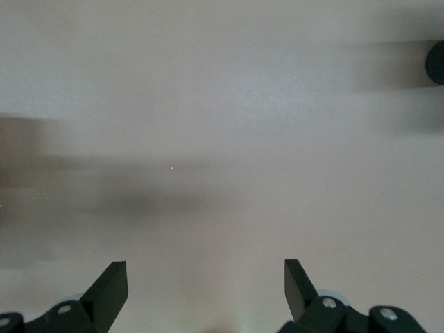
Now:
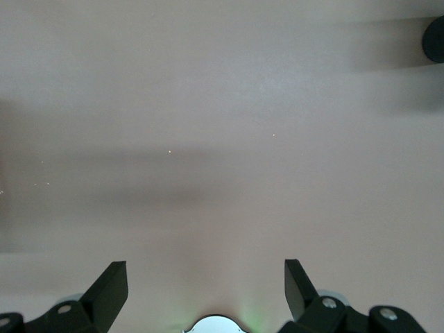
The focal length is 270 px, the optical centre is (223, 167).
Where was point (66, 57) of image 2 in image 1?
[71, 72]
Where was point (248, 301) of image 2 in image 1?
[248, 321]
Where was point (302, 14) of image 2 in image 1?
[307, 35]
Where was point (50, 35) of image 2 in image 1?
[56, 50]
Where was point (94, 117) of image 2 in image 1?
[97, 132]
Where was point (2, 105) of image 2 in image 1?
[5, 118]
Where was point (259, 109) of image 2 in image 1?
[262, 127]
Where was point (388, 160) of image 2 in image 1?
[392, 180]
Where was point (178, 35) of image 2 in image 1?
[183, 53]
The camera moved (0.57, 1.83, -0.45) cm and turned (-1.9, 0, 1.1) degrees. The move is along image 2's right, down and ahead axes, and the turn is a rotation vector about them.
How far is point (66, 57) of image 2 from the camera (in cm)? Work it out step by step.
Same point in image 1: (71, 72)
Lens distortion: small
With the camera's turn undone = (71, 72) rotated by (1.9, 0, -1.1) degrees = (67, 65)
Shift in y = 65 - 57 = 8 px, too small to triangulate
Estimated depth ≈ 59.2 cm
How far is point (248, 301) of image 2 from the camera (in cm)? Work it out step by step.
Same point in image 1: (248, 321)
Lens distortion: small
With the camera's turn undone = (248, 321) rotated by (1.9, 0, -1.1) degrees = (250, 309)
Shift in y = 309 - 301 = 8 px, too small to triangulate
Estimated depth ≈ 70.9 cm
